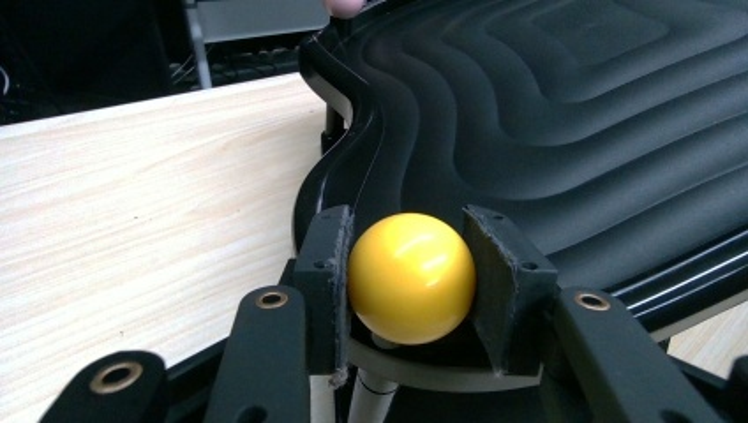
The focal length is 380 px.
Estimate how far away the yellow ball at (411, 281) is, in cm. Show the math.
Physical size: about 3.1 cm
Edges: (411, 214), (411, 344)
Apparent size = 344 - 214 = 130 px
Distance = focal length * physical size / apparent size = 380 * 3.1 / 130 = 9.1 cm
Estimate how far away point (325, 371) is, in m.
0.076
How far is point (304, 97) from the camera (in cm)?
42.1
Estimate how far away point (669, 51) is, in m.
0.182
